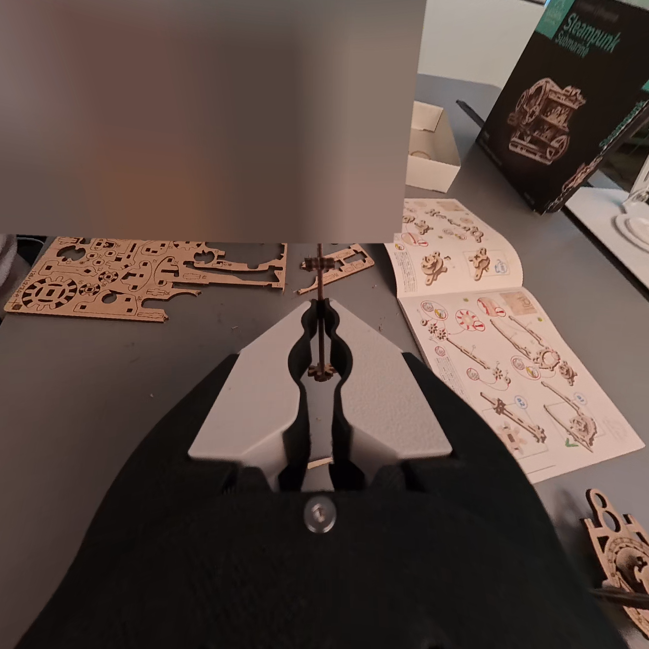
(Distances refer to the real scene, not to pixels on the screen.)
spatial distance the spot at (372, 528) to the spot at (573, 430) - 23.4 cm.
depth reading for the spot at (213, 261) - 22.8 cm.
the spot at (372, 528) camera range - 4.8 cm.
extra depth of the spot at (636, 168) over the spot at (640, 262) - 227.9 cm.
